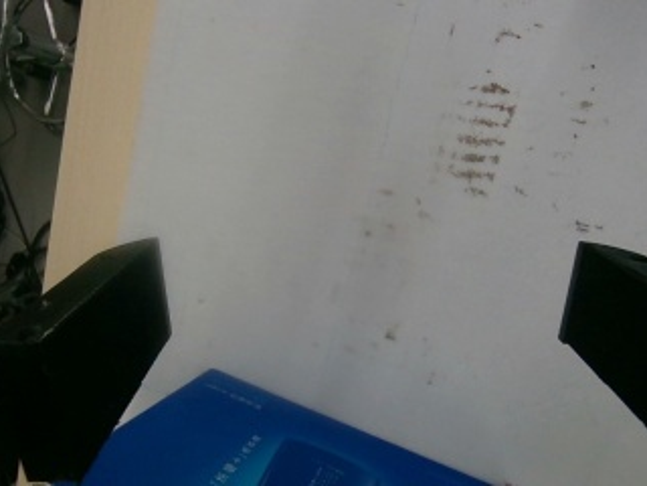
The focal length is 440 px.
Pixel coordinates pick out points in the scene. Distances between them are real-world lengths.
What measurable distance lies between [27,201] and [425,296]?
4.476 feet

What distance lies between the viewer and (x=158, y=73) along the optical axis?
0.350 m

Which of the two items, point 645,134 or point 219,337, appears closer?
point 645,134

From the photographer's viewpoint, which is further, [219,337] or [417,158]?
[219,337]

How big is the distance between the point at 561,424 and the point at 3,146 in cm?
154.0

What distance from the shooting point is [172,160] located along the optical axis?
353mm

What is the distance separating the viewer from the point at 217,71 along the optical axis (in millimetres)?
335

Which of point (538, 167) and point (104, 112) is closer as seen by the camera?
point (538, 167)

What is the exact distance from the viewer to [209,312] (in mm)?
357

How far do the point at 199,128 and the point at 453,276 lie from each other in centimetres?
22.2

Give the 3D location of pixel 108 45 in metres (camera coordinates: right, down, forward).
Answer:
(-0.180, -0.165, 0.362)

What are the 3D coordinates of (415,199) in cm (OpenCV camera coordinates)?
(6.3, -3.0, 30.2)

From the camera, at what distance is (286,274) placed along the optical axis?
1.097 feet

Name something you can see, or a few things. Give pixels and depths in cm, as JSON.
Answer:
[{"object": "blue box", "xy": [275, 442], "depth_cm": 28.7}]

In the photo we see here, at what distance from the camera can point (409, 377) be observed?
0.315 metres

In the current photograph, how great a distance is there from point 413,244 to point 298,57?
0.157 m

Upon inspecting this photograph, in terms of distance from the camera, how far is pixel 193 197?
351 millimetres

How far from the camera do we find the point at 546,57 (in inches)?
10.71
